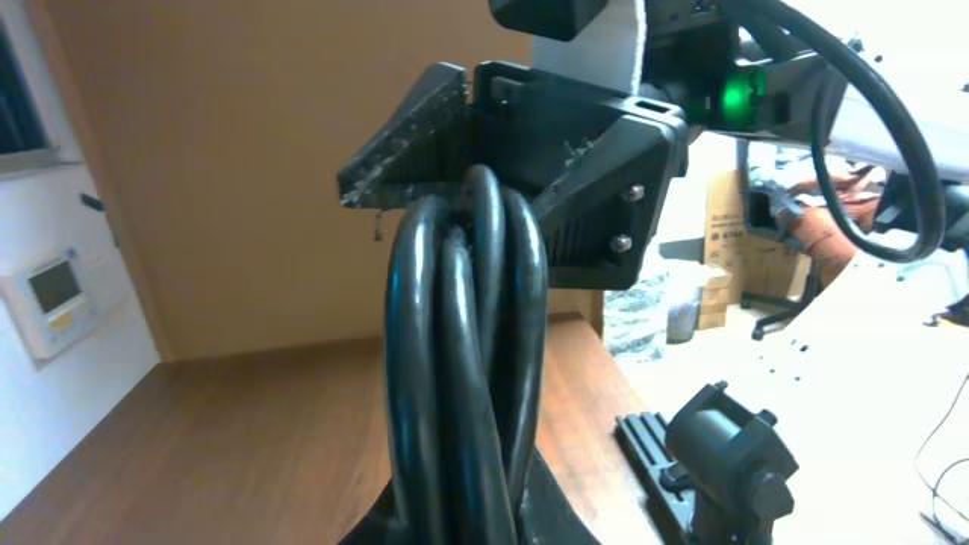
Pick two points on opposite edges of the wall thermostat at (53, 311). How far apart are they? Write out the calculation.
True size ~ 12.2 cm
Edge pixels: (35, 262), (67, 346)
Size in the image = sqrt((67 - 35)**2 + (346 - 262)**2) = 90 px
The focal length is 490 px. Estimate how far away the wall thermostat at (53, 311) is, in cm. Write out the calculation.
Distance from the camera = focal length * true size / size in the image = 490 * 12.2 / 90 = 66.4 cm
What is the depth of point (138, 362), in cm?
85.7
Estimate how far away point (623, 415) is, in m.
0.658
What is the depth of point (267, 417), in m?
0.725
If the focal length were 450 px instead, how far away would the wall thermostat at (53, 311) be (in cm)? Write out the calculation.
Distance from the camera = focal length * true size / size in the image = 450 * 12.2 / 90 = 61.0 cm
